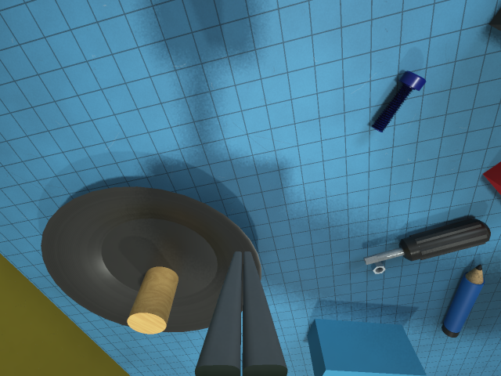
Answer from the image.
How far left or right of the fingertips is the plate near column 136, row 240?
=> 88 mm left.
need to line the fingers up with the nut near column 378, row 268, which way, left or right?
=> Right.
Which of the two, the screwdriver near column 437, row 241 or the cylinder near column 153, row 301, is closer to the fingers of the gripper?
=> The cylinder.
